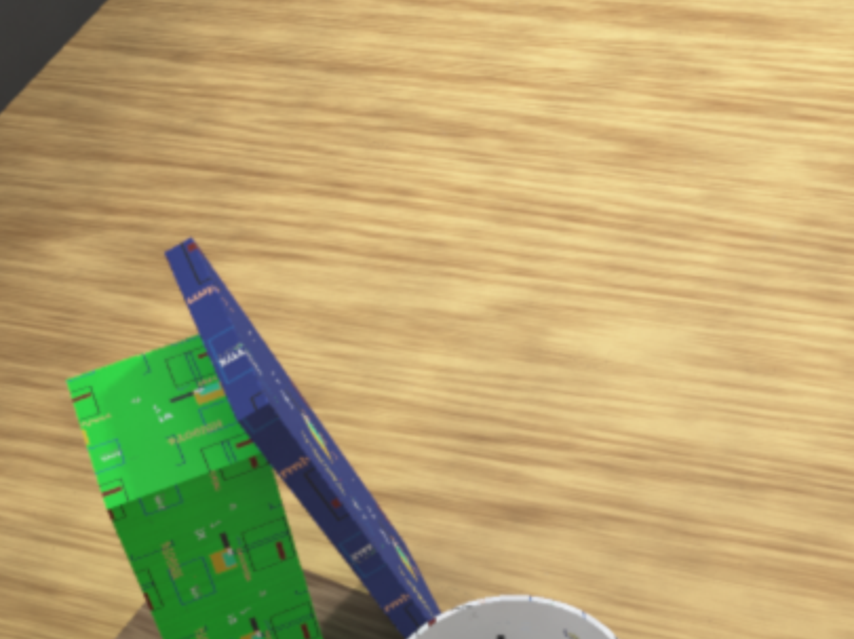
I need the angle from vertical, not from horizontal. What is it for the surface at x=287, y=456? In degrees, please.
0 degrees
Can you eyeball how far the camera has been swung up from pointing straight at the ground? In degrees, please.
49 degrees
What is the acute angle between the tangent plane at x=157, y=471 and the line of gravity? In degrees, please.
90 degrees
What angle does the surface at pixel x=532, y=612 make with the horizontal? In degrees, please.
89 degrees
